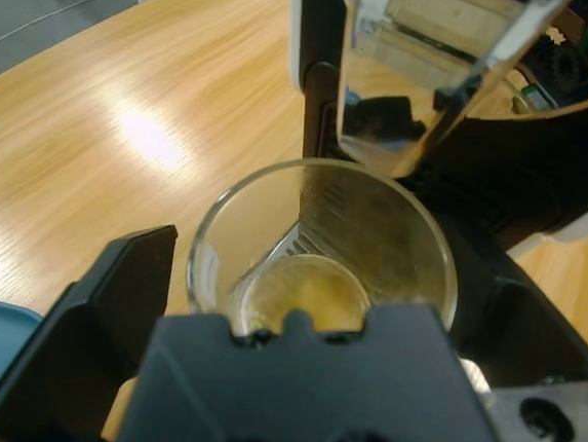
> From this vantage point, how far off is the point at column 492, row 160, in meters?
0.08
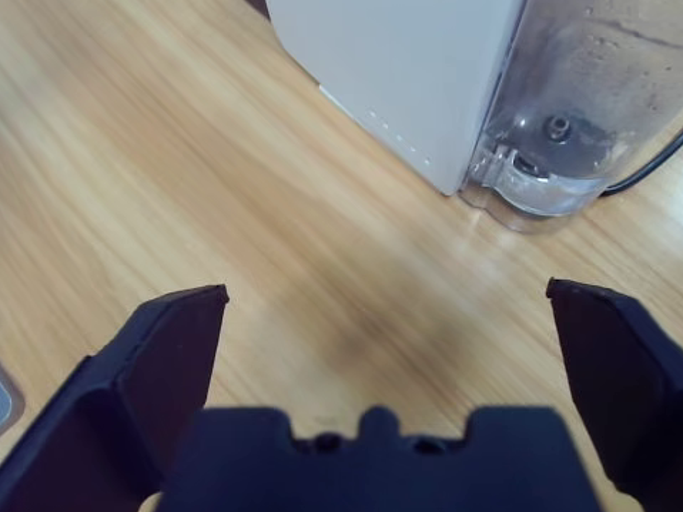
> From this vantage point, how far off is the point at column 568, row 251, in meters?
0.26
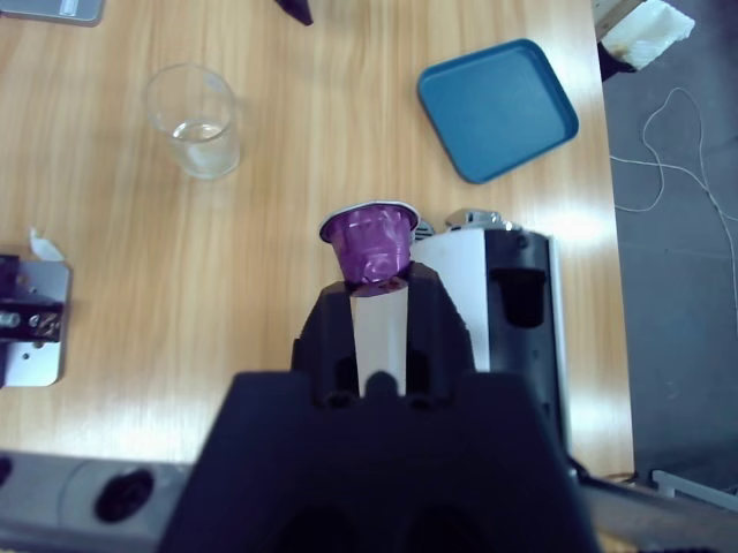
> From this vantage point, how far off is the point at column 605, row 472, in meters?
0.47
